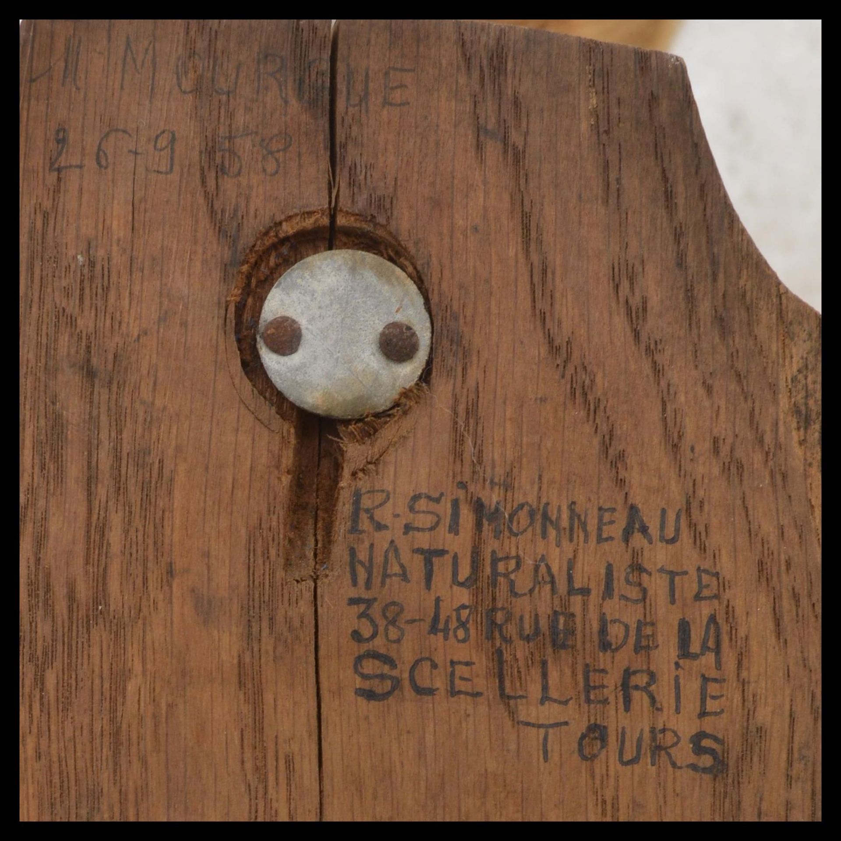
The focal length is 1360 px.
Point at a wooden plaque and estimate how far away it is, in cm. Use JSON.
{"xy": [432, 515], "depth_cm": 19.6}
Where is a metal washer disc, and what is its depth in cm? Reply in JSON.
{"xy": [345, 332], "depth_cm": 19.5}
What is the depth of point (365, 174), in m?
0.196
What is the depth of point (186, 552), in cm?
19.6
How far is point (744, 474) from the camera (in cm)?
19.8
